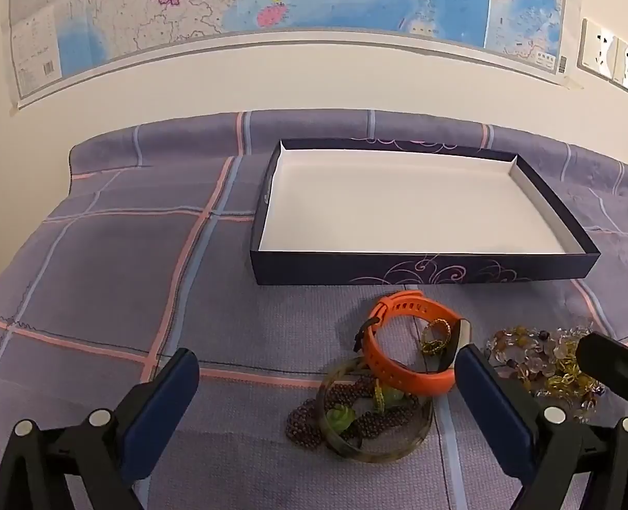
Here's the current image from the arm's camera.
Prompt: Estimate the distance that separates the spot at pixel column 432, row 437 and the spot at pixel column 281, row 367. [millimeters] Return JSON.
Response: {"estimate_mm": 94}

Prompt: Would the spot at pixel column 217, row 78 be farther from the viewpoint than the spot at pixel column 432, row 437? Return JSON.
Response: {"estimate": true}

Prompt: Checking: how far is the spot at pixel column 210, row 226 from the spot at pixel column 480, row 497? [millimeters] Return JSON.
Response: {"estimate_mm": 280}

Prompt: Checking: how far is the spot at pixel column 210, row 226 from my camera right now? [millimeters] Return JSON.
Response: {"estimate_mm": 270}

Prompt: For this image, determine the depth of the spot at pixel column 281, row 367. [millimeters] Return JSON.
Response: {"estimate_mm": 175}

